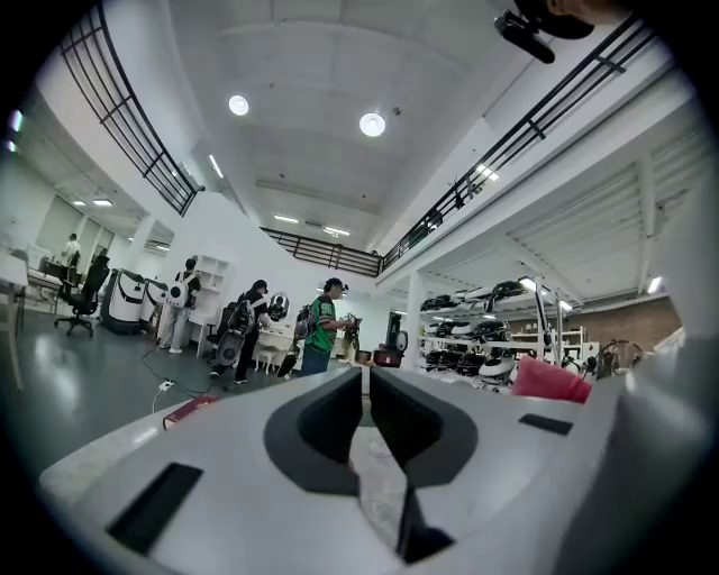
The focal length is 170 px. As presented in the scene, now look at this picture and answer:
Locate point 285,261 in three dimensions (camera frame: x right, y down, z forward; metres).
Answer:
(-1.709, -0.552, 3.507)

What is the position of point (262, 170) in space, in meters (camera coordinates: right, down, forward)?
(-3.437, -3.933, 4.583)

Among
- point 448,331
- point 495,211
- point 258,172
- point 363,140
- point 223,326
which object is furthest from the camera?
point 258,172

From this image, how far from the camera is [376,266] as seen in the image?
573.4cm

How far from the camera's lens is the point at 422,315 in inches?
113.26

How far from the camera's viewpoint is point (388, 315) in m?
6.042

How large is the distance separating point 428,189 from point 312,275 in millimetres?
3656

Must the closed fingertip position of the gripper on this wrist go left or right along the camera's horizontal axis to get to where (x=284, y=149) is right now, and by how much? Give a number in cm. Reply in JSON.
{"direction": "left", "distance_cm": 232.1}

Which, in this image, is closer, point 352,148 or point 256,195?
point 352,148

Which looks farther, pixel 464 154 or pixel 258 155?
pixel 258 155

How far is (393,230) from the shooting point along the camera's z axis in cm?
557.4

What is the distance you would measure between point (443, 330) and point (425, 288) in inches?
42.57

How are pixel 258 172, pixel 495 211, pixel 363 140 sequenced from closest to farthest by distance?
1. pixel 495 211
2. pixel 363 140
3. pixel 258 172

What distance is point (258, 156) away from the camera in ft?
13.280

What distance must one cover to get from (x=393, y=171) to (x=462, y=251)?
3544 mm

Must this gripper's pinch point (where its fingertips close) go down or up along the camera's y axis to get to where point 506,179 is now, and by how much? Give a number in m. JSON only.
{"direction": "up", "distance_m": 1.211}

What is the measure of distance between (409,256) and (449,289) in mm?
1425

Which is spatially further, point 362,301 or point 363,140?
point 362,301

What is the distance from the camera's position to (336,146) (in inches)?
150.53

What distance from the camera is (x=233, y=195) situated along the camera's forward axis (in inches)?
175.20

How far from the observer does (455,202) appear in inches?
107.11

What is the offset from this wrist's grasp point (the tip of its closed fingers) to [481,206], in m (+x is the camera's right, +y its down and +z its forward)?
(1.387, -1.012, 1.574)

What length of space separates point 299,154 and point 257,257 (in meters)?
3.393

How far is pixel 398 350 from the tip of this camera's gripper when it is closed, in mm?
2203

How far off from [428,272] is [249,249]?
3839 mm

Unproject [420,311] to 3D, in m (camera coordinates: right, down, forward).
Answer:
(1.005, 0.452, 2.925)

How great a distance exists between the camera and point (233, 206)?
10.445 feet
